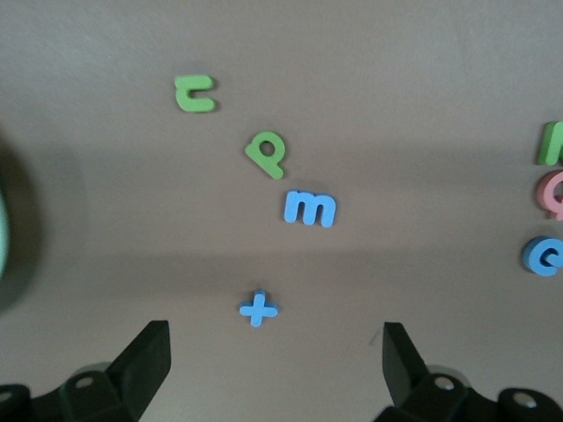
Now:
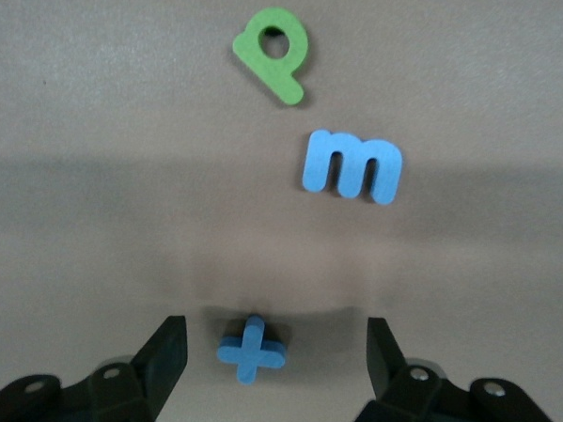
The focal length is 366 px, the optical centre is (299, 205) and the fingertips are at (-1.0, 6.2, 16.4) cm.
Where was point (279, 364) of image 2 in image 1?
[275, 314]
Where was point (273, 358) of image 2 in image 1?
[271, 311]
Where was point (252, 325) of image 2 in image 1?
[258, 294]
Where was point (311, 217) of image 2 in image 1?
[289, 235]
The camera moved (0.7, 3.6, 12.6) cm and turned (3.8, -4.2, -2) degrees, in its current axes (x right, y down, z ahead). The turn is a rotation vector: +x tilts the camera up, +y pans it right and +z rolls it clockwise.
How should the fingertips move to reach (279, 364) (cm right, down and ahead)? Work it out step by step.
Match in image 1: (275, 314)
Lens distortion: small
Corrected for the turn = (275, 314) rotated by (-3.8, 4.2, 2) degrees = (297, 340)
Parallax in y = 340 − 364 = -24 px
Pixels from centre = 340 − 205 = 135 px
Depth = (focal length × move down − pixels from centre × move ahead) ÷ parallax = (366 × 3.6 − 135 × 12.6) ÷ (-24) = (1317.6 − 1701) ÷ (-24) = -383.4 ÷ (-24) = 16.0 cm
Right of the camera = (x − centre x) × depth ÷ focal length = (279 − 299) × 16.0 ÷ 366 = -0.9 cm
Down from the camera = (y − centre y) × depth ÷ focal length = (364 − 205) × 16.0 ÷ 366 = 7.0 cm
Offset = (right, down, depth) − fingertips = (-0.9, 7.0, 16.0) − (-1.0, 6.2, 16.4) = (0.1, 0.8, -0.4) cm
Between the fingers? yes
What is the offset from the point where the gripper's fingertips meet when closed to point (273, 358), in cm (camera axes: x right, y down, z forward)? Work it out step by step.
Match in image 1: (271, 311)
Lens distortion: small
Corrected for the turn = (271, 311) rotated by (-3.8, 4.2, 2) degrees = (293, 337)
Parallax in y = 337 − 358 = -21 px
Pixels from centre = 337 − 205 = 132 px
Depth = (focal length × move down − pixels from centre × move ahead) ÷ parallax = (366 × 3.6 − 132 × 12.6) ÷ (-21) = (1317.6 − 1663.2) ÷ (-21) = -345.6 ÷ (-21) = 16.5 cm
Right of the camera = (x − centre x) × depth ÷ focal length = (273 − 299) × 16.5 ÷ 366 = -1.2 cm
Down from the camera = (y − centre y) × depth ÷ focal length = (358 − 205) × 16.5 ÷ 366 = 6.9 cm
Offset = (right, down, depth) − fingertips = (-1.2, 6.9, 16.5) − (-1.0, 6.2, 16.4) = (-0.2, 0.7, 0.1) cm
Between the fingers? yes
